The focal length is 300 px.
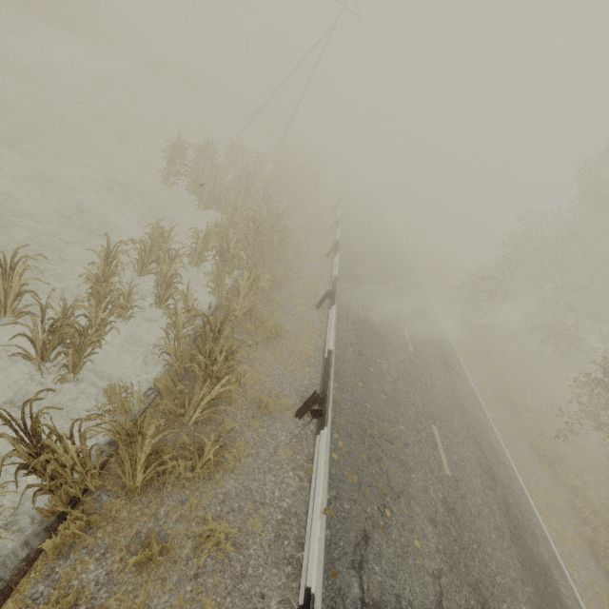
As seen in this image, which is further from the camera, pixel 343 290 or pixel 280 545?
pixel 343 290

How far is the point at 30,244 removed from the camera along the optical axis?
7.54m

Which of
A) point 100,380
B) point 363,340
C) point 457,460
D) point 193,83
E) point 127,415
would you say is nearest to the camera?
point 127,415

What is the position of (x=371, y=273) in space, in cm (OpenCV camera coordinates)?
(378, -174, 1714)

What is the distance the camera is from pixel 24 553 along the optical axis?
3730 mm

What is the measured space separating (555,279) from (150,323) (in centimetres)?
2532

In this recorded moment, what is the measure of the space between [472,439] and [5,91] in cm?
2186

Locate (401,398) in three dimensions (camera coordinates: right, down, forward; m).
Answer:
(2.99, 2.90, 9.43)

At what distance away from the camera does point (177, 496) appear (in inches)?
186

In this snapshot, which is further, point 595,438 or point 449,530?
point 595,438

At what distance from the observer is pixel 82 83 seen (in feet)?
57.7

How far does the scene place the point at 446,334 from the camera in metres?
16.5

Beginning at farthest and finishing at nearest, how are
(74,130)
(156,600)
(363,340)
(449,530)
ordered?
1. (74,130)
2. (363,340)
3. (449,530)
4. (156,600)

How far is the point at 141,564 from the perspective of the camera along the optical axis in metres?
3.95

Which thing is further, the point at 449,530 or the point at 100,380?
the point at 449,530

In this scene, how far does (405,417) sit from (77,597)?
25.2 feet

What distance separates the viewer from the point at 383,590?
5043mm

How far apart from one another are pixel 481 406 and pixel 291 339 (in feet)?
28.3

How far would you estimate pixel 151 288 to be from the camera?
28.1 feet

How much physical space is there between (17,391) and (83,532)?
2739mm

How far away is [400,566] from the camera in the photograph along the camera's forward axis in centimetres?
548
